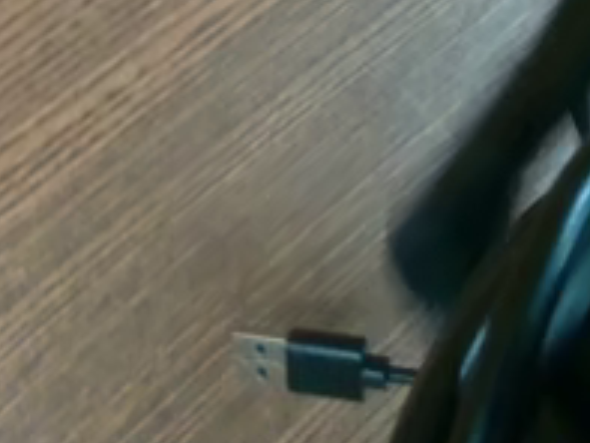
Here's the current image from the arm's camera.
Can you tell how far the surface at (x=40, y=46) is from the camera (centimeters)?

24.1 cm

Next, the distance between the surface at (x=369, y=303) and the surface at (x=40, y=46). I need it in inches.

4.0 in

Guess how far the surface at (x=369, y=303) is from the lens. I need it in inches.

9.6 in

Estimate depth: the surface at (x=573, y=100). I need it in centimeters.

11.2 cm

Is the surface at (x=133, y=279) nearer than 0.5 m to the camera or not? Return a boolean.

true

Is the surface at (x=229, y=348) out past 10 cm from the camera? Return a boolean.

true

